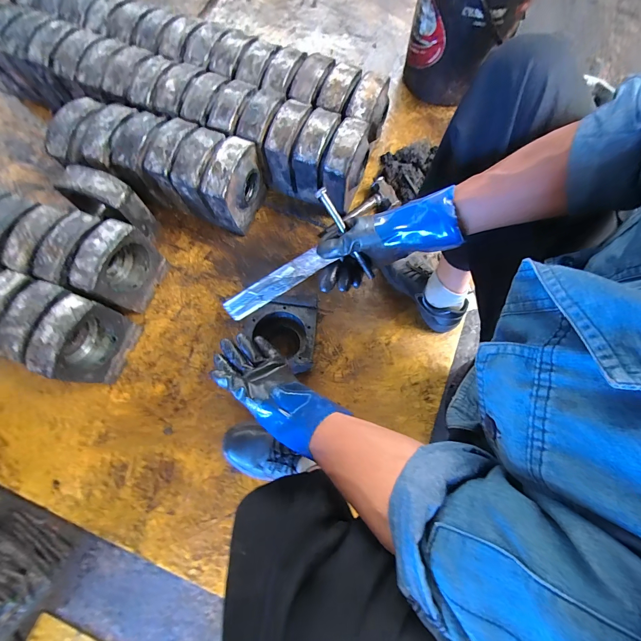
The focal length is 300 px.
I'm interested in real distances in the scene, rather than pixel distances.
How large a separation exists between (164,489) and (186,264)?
0.545 metres

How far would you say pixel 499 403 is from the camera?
0.705 feet

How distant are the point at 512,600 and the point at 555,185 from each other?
0.394 metres

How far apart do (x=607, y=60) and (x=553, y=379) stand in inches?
62.27

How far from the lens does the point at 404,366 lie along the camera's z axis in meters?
0.747

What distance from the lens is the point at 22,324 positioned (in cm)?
57.2

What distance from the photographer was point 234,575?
1.165 feet

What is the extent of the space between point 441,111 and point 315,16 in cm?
62.2

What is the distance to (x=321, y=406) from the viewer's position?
0.427m

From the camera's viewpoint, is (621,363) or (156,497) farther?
(156,497)

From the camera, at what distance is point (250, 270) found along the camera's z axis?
2.700ft

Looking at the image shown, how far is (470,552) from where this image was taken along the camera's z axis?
19.1 cm

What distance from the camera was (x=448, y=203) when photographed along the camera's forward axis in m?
0.386

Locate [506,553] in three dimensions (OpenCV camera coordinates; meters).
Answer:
(0.108, 0.136, 0.176)

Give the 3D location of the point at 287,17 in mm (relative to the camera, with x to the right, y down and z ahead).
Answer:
(-123, -1125, 1121)

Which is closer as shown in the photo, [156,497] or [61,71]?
[156,497]

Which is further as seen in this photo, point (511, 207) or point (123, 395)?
point (123, 395)

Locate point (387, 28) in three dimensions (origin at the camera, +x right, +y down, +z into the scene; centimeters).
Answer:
(24.5, -106.8, 110.3)

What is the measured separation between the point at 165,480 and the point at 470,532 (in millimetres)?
676

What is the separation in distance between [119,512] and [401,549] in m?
0.681

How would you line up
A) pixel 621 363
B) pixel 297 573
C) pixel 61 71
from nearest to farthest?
pixel 621 363, pixel 297 573, pixel 61 71

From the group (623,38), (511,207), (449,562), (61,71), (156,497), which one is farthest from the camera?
(623,38)

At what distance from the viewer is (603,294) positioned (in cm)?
17.0
